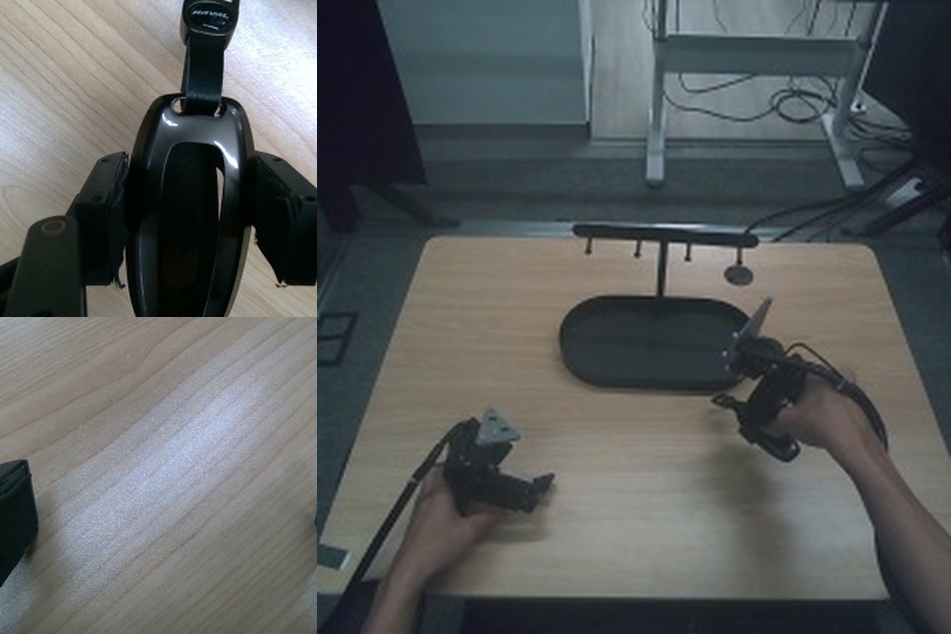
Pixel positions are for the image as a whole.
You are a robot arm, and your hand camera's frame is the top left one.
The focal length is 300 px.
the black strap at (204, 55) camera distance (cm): 9
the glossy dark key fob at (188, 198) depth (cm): 9
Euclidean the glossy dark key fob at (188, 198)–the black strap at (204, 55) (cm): 4
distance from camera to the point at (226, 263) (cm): 9
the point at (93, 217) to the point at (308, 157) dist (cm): 13
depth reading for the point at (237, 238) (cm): 9
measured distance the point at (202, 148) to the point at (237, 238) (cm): 3
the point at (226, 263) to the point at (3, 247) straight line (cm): 16
